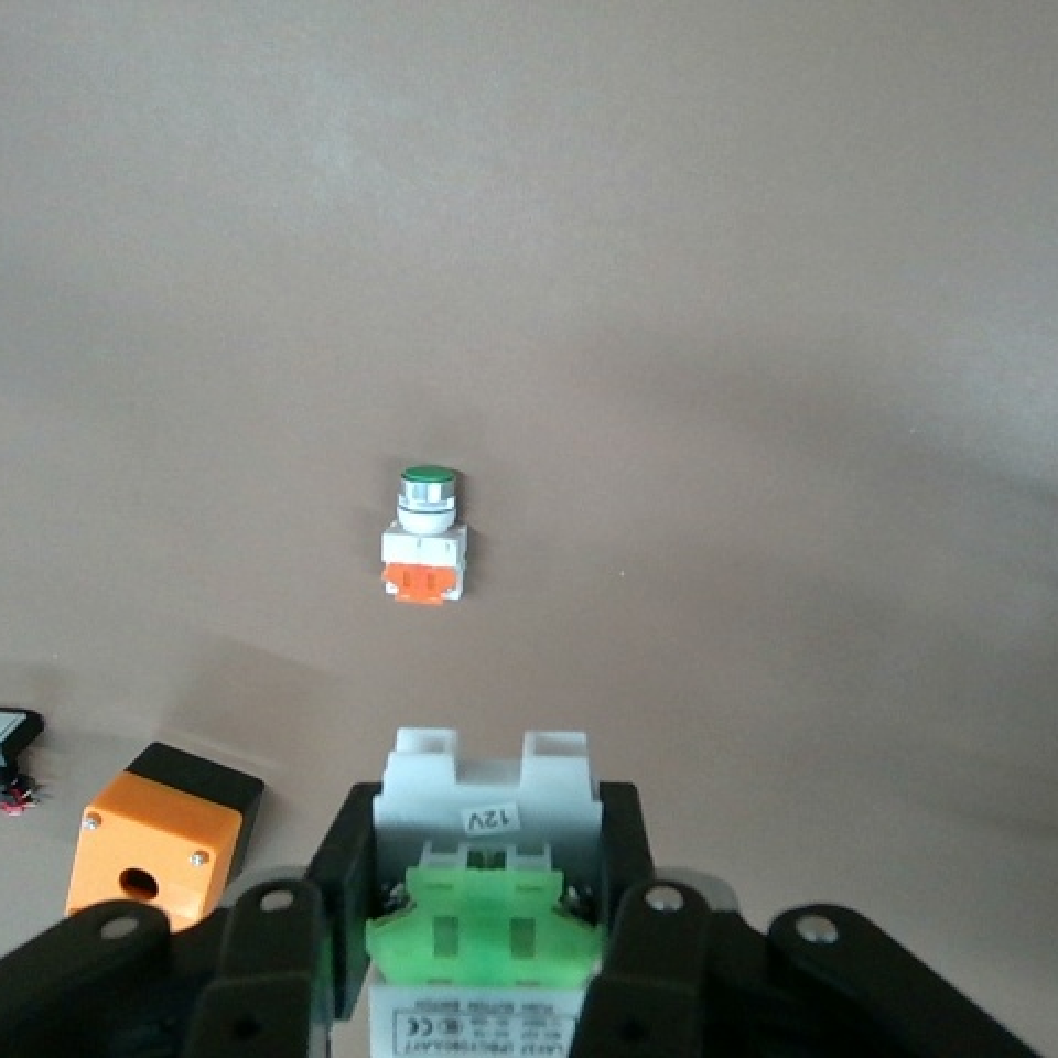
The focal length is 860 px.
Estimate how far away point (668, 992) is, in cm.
9.1
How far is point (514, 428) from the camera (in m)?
0.416
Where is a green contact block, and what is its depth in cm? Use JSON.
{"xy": [483, 882], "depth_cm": 13.4}
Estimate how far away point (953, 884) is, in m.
0.470
